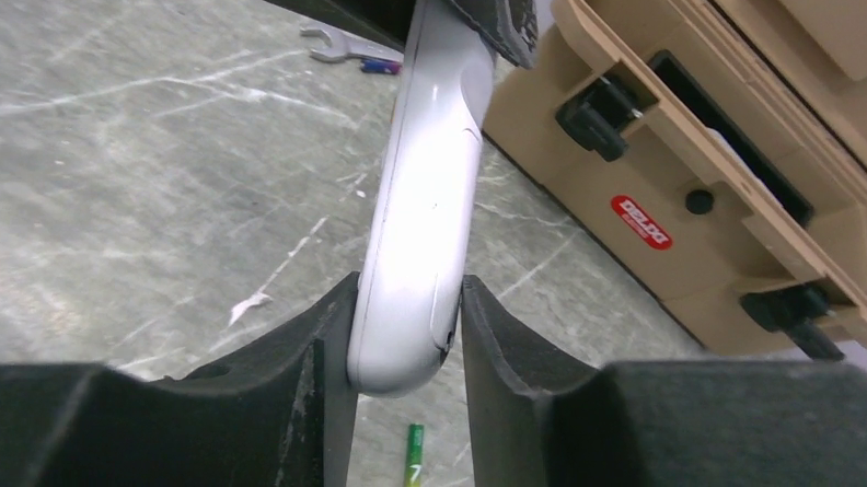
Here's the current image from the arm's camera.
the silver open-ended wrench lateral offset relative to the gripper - 8 cm left
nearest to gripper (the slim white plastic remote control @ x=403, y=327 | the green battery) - the slim white plastic remote control
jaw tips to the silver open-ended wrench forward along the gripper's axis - 35 cm
